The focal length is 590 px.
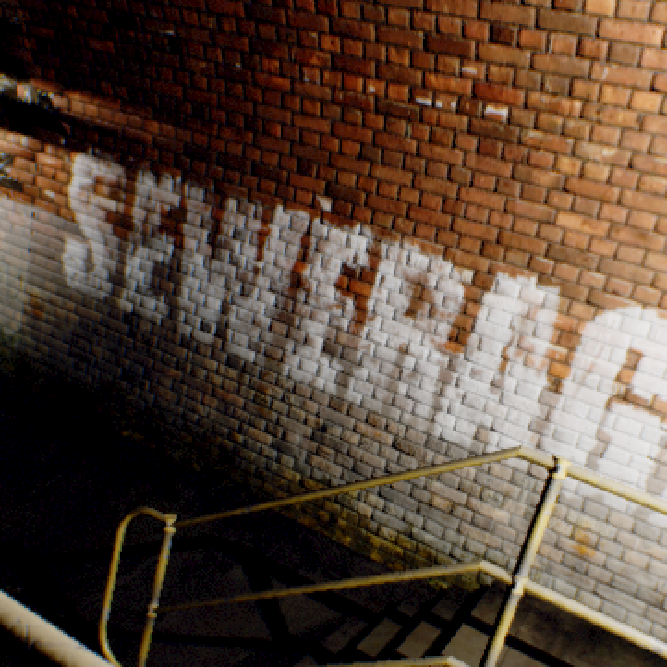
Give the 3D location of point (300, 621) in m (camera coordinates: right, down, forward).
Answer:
(-0.21, 1.93, 3.82)

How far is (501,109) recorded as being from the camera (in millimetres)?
3339

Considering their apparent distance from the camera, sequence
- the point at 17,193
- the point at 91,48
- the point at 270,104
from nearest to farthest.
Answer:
1. the point at 270,104
2. the point at 91,48
3. the point at 17,193

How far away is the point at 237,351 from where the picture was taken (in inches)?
184

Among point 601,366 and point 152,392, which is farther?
point 152,392

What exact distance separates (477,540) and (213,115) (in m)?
3.46

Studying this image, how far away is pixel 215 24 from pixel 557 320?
2.89m

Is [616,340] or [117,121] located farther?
[117,121]

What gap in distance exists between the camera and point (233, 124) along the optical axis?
4.51 m

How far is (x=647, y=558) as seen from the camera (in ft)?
10.2

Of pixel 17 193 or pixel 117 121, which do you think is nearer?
pixel 117 121

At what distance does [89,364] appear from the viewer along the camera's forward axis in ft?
18.1

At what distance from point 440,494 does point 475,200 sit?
6.19 ft

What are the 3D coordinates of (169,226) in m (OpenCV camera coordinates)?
(-1.20, -0.78, 4.97)

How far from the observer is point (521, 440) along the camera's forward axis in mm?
3516

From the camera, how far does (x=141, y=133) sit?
5.02 metres

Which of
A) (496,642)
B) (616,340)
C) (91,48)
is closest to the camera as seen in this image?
(496,642)

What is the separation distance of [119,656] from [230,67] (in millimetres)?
3769

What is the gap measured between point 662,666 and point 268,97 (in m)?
4.33

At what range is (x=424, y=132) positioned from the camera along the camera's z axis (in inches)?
145

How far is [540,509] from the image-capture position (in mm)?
2091

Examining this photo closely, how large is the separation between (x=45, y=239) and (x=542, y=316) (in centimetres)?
436

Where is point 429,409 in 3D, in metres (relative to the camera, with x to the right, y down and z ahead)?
(0.65, 0.51, 3.85)
